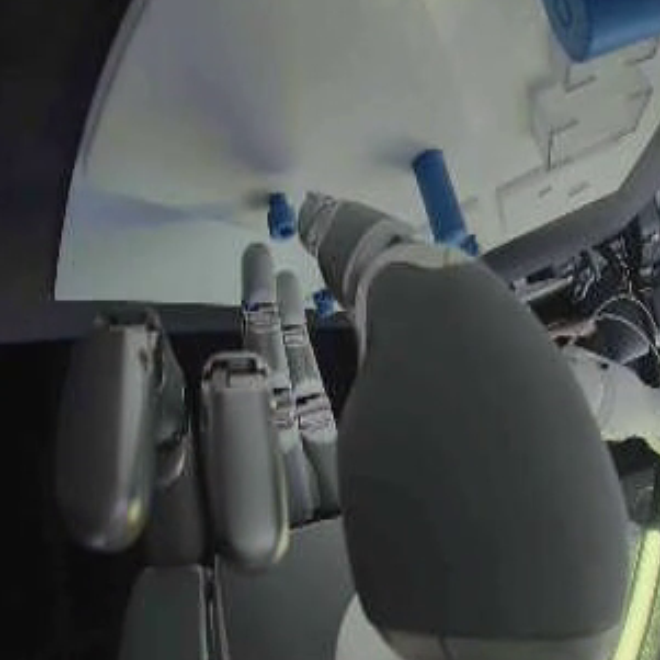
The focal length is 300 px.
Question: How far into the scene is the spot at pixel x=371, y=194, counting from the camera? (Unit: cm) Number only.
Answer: 16.0

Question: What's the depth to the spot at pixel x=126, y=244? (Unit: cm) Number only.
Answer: 13.2

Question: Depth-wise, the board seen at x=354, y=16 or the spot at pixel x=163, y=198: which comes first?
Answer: board seen at x=354, y=16

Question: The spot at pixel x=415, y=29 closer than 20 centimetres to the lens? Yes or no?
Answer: Yes

